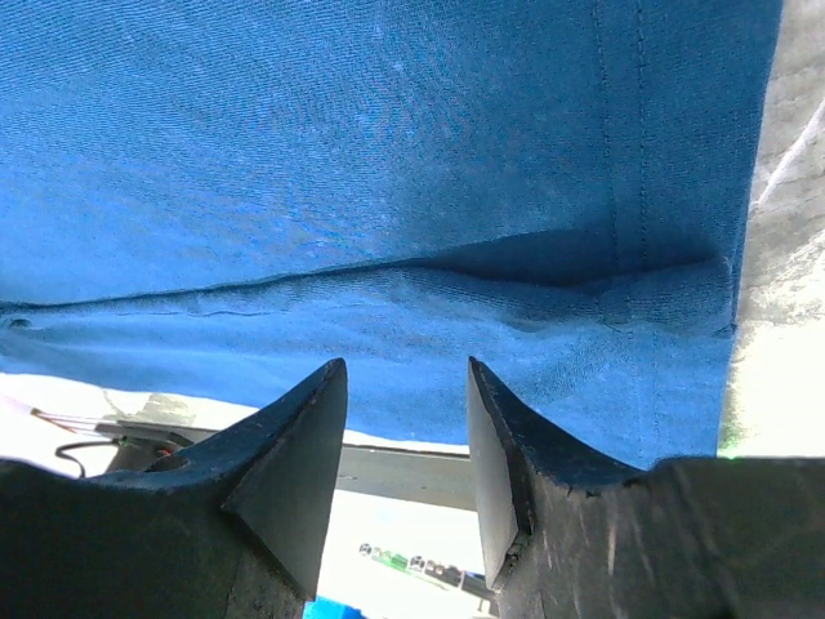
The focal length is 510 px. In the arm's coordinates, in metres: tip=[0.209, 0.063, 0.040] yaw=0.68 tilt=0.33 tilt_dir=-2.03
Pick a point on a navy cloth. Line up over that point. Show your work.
Navy cloth: pixel (253, 192)
Where the gripper would land: (428, 306)
Gap right in the image: about -0.056 m
Gap up in the image: about 0.028 m
Image right, in the arm's axes = (cos(yaw), sin(yaw)) = (cos(0.68), sin(0.68)) = (0.778, 0.629)
Image up, in the arm's axes = (-sin(yaw), cos(yaw)) = (-0.629, 0.778)
Move = gap right * image right + gap up * image up = -0.056 * (0.778, 0.629) + 0.028 * (-0.629, 0.778) = (-0.061, -0.013) m
Target = tip + move = (0.209, 0.063) + (-0.061, -0.013) = (0.148, 0.050) m
Distance to move = sqrt((-0.061)^2 + (-0.013)^2) = 0.062 m
Lined up before the move (within 0.02 m)? 0.062 >= 0.02, so no
